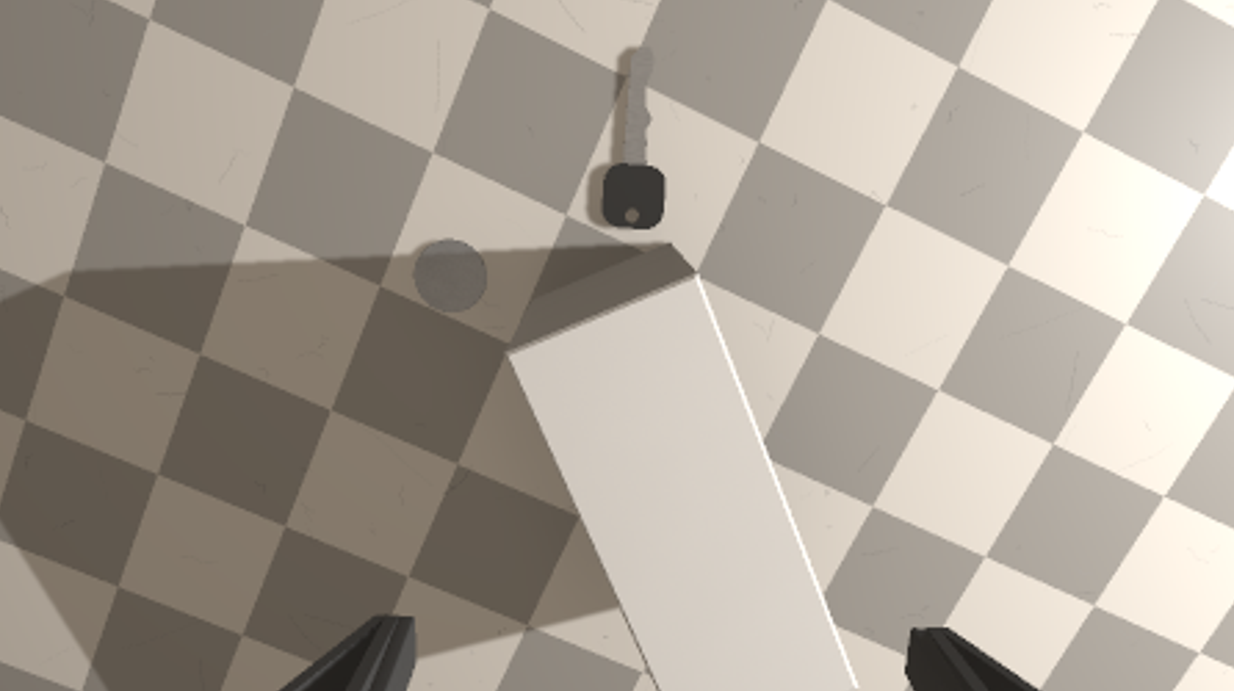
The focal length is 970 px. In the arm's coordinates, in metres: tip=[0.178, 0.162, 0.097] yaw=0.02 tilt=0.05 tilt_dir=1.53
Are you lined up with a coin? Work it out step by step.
Coin: pixel (449, 275)
Going straight down, the gripper lands at: (642, 479)
Gap right in the picture ≈ -0.055 m
Gap up in the picture ≈ 0.034 m
Picture right, in the arm's axes = (cos(yaw), sin(yaw)) = (cos(0.02), sin(0.02)) = (1.000, 0.020)
Picture up, in the arm's axes = (-sin(yaw), cos(yaw)) = (-0.020, 1.000)
Move = gap right · picture right + gap up · picture up = -0.055 · (1.000, 0.020) + 0.034 · (-0.020, 1.000) = (-0.056, 0.033) m
Target = tip + move = (0.178, 0.162) + (-0.056, 0.033) = (0.122, 0.195) m
Distance to move = √((-0.056)² + 0.033²) = 0.065 m
Lined up (within 0.02 m)? 0.065 ≥ 0.02, so no
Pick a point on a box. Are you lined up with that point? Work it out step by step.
Box: pixel (679, 496)
Going straight down, the gripper lands at: (642, 479)
Gap right in the picture ≈ 0.009 m
Gap up in the picture ≈ -0.004 m
Picture right, in the arm's axes = (cos(yaw), sin(yaw)) = (cos(0.02), sin(0.02)) = (1.000, 0.020)
Picture up, in the arm's axes = (-sin(yaw), cos(yaw)) = (-0.020, 1.000)
Move = gap right · picture right + gap up · picture up = 0.009 · (1.000, 0.020) + (-0.004) · (-0.020, 1.000) = (0.009, -0.004) m
Target = tip + move = (0.178, 0.162) + (0.009, -0.004) = (0.187, 0.158) m
Distance to move = √(0.009² + (-0.004)²) = 0.010 m
Lined up (within 0.02 m)? 0.010 < 0.02, so yes
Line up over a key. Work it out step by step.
Key: pixel (634, 169)
Going straight down, the gripper lands at: (642, 479)
Gap right in the picture ≈ -0.001 m
Gap up in the picture ≈ 0.066 m
Picture right, in the arm's axes = (cos(yaw), sin(yaw)) = (cos(0.02), sin(0.02)) = (1.000, 0.020)
Picture up, in the arm's axes = (-sin(yaw), cos(yaw)) = (-0.020, 1.000)
Move = gap right · picture right + gap up · picture up = -0.001 · (1.000, 0.020) + 0.066 · (-0.020, 1.000) = (-0.002, 0.066) m
Target = tip + move = (0.178, 0.162) + (-0.002, 0.066) = (0.176, 0.228) m
Distance to move = √((-0.002)² + 0.066²) = 0.066 m
Lined up to begin with (within 0.02 m)? 0.066 ≥ 0.02, so no
